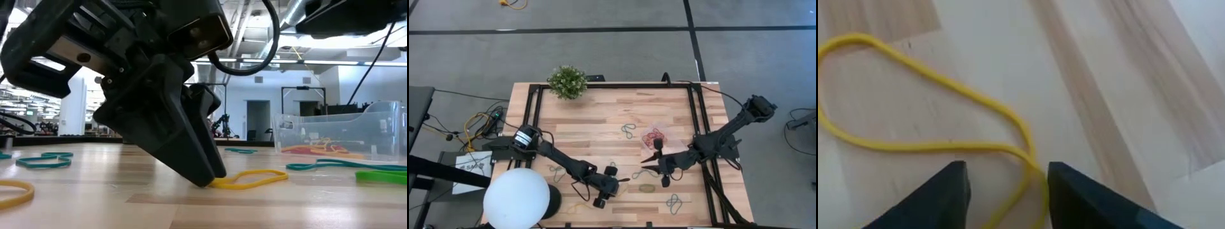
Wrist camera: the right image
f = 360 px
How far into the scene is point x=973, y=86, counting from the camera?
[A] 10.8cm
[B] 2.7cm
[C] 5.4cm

[A] 10.8cm

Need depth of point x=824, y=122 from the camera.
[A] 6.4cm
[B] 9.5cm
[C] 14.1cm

[B] 9.5cm

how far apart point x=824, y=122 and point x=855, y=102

1.0cm.

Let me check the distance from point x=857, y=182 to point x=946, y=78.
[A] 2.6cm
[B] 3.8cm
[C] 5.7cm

[B] 3.8cm

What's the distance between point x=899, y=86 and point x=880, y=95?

0.6cm.

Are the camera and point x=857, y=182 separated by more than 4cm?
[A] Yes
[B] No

[A] Yes

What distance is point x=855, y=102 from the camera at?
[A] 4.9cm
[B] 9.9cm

[B] 9.9cm

